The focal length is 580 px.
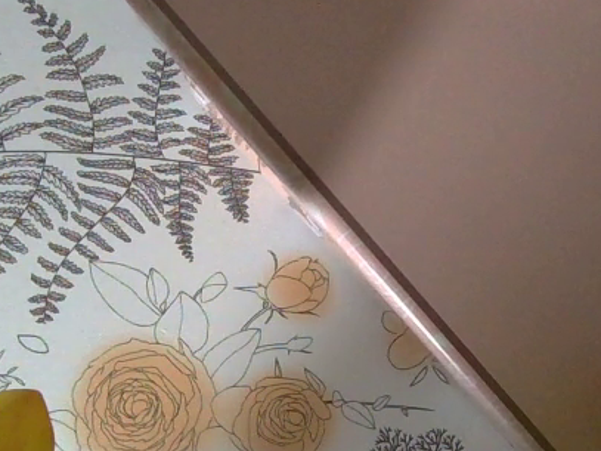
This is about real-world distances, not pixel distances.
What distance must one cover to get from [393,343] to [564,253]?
85 mm

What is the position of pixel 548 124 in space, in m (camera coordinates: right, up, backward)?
(0.047, 0.019, -0.107)

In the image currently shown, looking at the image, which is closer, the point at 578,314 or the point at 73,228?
the point at 578,314

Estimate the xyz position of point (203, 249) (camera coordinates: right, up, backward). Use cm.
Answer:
(-2.9, -0.7, -17.2)

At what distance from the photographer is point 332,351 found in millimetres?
175

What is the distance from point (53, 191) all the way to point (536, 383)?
13.9 centimetres

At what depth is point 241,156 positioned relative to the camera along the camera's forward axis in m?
0.173

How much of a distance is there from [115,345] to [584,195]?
0.132 meters

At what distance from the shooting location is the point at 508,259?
0.097 metres

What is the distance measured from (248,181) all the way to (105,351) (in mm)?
65

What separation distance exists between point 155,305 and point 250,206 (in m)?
0.040

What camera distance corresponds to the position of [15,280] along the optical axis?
16.9cm

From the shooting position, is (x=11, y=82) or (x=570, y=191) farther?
(x=11, y=82)

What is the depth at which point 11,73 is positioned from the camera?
16.9 centimetres

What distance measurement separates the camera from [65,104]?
17.0cm

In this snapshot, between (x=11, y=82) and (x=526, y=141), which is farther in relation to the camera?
(x=11, y=82)

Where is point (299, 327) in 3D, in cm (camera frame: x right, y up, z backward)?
(0.0, -3.0, -17.4)

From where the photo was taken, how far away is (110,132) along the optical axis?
171 millimetres

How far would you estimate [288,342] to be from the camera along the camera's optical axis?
17.4 cm

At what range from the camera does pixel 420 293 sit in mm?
92

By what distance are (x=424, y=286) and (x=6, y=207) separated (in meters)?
0.130
